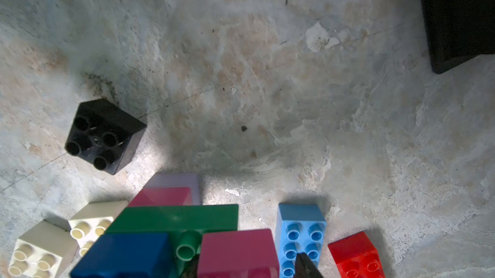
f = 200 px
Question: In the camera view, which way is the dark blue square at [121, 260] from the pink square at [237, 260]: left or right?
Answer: Left.

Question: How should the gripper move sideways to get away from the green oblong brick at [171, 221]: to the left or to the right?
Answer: Right.

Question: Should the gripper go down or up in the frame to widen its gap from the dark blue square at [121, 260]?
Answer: Down.

